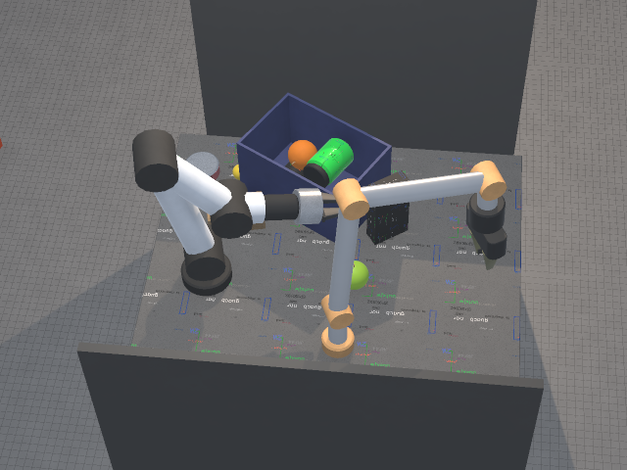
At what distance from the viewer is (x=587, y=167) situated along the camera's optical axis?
403.5cm

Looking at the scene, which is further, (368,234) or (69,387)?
(69,387)

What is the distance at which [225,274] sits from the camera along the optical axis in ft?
9.522

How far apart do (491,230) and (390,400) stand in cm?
42.6

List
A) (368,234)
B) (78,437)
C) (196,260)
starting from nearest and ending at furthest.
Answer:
1. (196,260)
2. (368,234)
3. (78,437)

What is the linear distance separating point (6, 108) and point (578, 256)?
1925 mm

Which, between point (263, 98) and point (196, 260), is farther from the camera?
point (263, 98)

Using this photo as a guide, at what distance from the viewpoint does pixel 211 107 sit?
3581mm

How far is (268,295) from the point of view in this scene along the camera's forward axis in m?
2.907

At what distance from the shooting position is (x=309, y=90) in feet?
11.439

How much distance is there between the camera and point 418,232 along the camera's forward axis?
118.52 inches

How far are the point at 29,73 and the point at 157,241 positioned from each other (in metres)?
1.570

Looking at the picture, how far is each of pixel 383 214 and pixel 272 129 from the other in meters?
0.368

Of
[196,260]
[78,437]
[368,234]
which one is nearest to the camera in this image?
[196,260]

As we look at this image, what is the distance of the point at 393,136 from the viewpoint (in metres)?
3.595

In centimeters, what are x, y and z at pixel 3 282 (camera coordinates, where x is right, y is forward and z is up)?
(-92.2, 380.6, -14.1)

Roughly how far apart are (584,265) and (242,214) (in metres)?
1.469

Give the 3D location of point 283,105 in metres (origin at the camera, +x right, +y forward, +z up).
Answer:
(-0.072, 3.065, 0.311)

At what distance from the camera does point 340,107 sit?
352.5 cm

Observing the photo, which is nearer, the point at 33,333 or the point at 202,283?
the point at 202,283

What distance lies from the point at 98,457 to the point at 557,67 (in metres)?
2.024

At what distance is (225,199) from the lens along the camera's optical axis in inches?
105.94

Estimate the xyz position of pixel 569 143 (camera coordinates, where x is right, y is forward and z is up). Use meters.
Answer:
(0.821, 4.101, 0.294)
